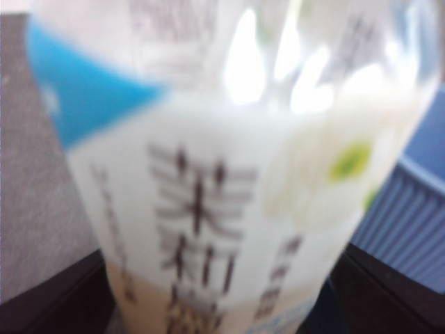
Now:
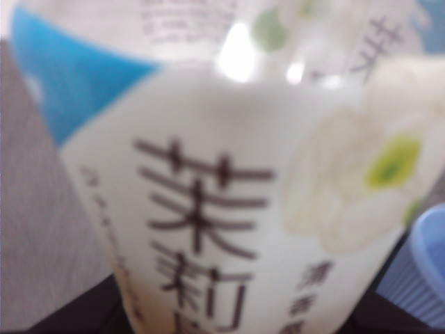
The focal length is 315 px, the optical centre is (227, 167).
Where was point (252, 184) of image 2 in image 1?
moved
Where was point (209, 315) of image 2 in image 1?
moved
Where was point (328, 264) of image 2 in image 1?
moved
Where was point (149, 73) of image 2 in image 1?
moved
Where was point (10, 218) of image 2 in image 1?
out of view
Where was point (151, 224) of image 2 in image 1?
moved
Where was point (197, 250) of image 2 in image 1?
moved
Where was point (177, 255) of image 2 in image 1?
moved
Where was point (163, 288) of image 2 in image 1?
moved
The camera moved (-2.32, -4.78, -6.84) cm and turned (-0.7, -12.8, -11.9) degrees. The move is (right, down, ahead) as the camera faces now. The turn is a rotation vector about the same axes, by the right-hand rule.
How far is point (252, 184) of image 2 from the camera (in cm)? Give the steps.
In image 1: it moved, so can't triangulate
Estimated depth ≈ 6.6 cm
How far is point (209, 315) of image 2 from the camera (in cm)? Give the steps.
In image 1: it moved, so can't triangulate
Estimated depth ≈ 8.9 cm
